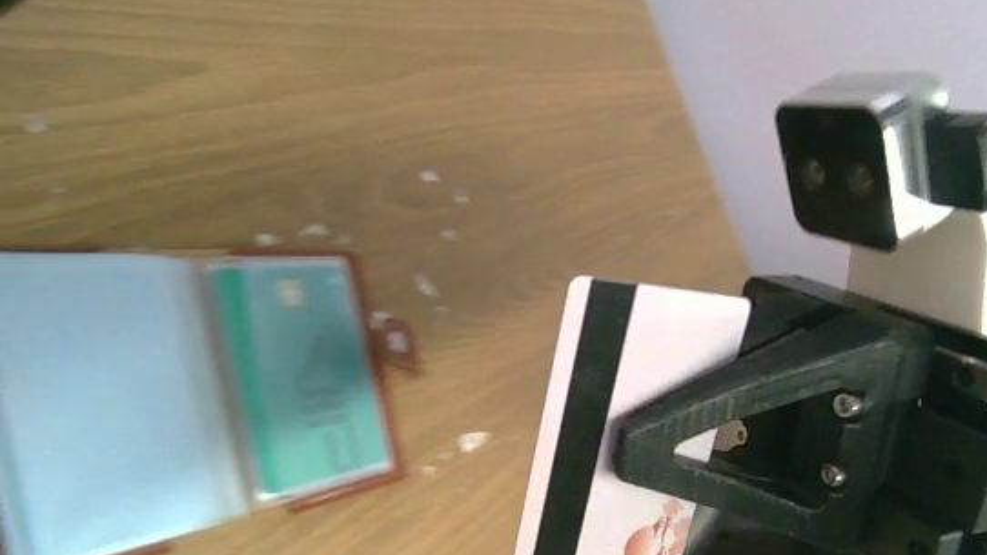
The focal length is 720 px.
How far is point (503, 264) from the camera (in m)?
0.40
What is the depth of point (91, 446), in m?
0.22
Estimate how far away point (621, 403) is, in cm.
17.8
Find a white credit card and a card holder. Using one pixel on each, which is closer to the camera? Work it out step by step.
White credit card: pixel (603, 448), depth ≈ 18.0 cm
Card holder: pixel (173, 410), depth ≈ 23.9 cm
Comparison: 18.0 < 23.9
Closer to the camera: white credit card
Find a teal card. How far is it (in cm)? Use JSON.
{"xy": [301, 379], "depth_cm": 27.9}
